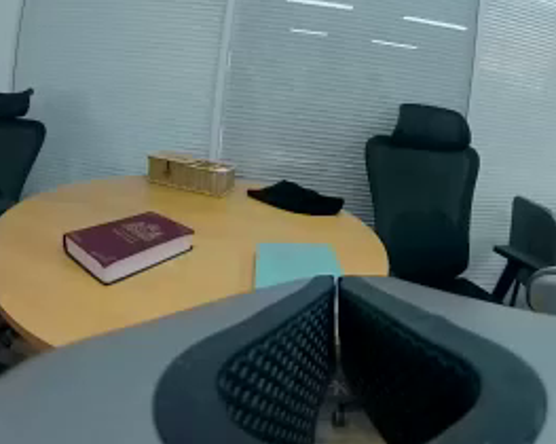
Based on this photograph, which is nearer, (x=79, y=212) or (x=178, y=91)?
(x=79, y=212)

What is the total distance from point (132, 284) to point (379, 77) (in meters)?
1.097

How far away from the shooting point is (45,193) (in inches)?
34.30

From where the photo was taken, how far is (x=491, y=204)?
1.289m

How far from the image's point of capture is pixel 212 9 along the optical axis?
107.4 centimetres

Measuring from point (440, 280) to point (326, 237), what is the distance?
639mm

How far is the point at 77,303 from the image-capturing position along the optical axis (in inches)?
19.73

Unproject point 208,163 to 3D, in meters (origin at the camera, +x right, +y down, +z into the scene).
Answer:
(-0.251, -0.199, 1.133)

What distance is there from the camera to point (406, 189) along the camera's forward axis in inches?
44.48

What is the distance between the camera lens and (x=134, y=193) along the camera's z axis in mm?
1000

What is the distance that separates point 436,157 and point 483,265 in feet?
2.192

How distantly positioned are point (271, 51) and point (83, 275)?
99.6cm

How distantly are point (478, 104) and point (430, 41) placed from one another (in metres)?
0.355

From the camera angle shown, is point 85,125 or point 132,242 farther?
point 85,125

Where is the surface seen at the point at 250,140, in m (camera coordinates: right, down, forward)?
(-0.116, -0.322, 1.264)

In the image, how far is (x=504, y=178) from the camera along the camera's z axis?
1243mm

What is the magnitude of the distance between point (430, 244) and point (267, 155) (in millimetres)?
730

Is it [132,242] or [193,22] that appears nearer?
[132,242]

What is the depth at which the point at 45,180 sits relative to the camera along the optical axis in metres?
1.391

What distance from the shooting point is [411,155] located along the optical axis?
111.5cm

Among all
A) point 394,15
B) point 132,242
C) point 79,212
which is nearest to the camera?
point 132,242

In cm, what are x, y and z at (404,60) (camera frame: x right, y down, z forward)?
(50.6, -63.4, 109.3)

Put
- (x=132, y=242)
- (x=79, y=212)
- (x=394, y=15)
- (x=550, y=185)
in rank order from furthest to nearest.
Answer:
(x=550, y=185)
(x=394, y=15)
(x=79, y=212)
(x=132, y=242)
